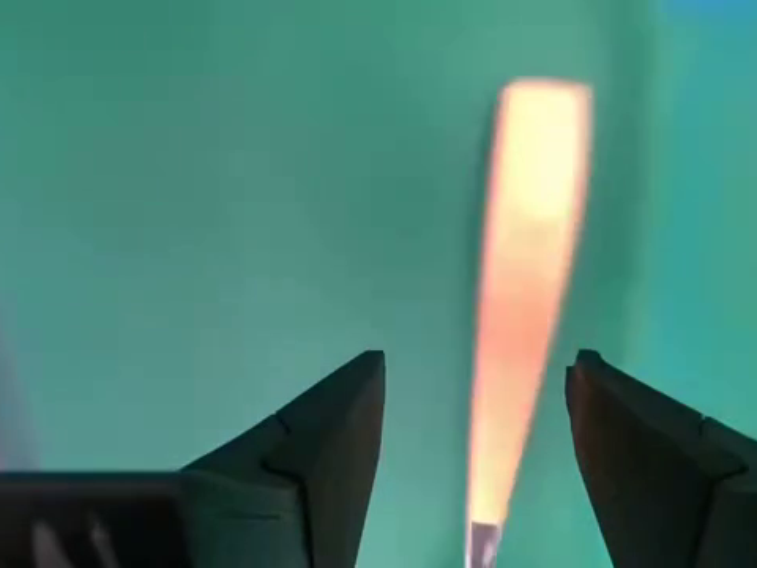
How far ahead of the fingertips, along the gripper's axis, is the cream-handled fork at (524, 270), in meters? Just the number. 0.022
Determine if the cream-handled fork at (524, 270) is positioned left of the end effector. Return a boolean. False
